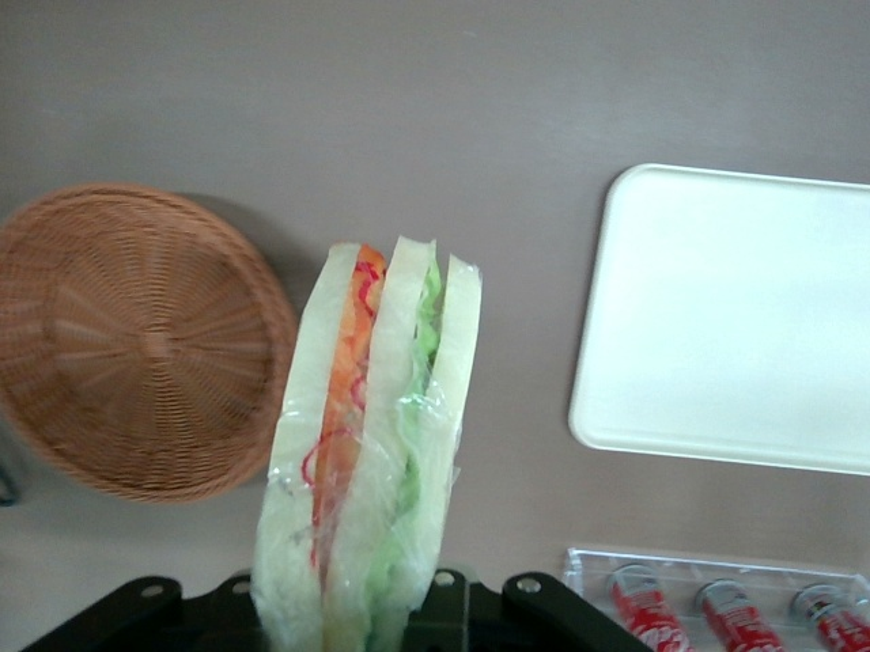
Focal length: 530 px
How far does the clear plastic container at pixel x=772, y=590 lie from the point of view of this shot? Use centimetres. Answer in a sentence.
The clear plastic container at pixel x=772, y=590 appears at a camera distance of 54.9 centimetres.

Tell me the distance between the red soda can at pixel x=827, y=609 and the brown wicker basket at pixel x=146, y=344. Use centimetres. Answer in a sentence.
The estimated distance from the brown wicker basket at pixel x=146, y=344 to the red soda can at pixel x=827, y=609 is 71.7 centimetres.

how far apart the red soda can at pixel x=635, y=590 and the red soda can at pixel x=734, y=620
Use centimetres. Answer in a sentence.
Between the red soda can at pixel x=635, y=590 and the red soda can at pixel x=734, y=620, the distance is 9.3 centimetres.

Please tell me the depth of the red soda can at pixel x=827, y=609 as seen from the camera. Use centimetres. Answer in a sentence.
The camera's distance to the red soda can at pixel x=827, y=609 comes out to 52.6 centimetres.

